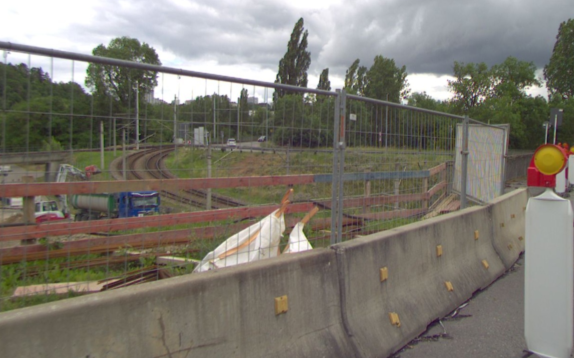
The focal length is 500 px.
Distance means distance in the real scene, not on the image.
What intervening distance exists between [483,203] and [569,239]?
3.08 meters

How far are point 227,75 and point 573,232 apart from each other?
26.8 feet

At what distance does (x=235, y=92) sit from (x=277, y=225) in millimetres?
5088

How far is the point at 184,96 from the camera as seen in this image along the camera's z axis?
3.09 metres

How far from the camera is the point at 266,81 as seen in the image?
3.63 meters

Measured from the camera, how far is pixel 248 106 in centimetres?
345

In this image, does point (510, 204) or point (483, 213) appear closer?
point (483, 213)

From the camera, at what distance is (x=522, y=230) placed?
7.77 meters

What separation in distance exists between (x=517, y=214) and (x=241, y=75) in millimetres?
5750

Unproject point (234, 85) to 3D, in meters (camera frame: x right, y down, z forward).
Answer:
(-0.36, -0.62, 3.42)

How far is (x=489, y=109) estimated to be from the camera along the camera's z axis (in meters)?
77.0

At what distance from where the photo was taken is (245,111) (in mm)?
3529

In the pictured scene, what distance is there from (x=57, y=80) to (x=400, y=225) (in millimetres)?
6909

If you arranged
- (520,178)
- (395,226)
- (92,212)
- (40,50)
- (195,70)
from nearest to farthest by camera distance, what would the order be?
1. (40,50)
2. (195,70)
3. (395,226)
4. (520,178)
5. (92,212)

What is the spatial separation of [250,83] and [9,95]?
151 centimetres

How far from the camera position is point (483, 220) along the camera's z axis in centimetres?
596

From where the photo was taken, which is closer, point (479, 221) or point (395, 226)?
point (479, 221)

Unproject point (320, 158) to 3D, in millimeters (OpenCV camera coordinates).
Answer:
(3859, -2254, 55009)

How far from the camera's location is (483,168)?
1175cm

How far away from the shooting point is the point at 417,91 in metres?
72.7

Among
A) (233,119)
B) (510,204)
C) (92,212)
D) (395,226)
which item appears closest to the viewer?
(233,119)

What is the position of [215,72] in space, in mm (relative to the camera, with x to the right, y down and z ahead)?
(-475, -684, 3308)
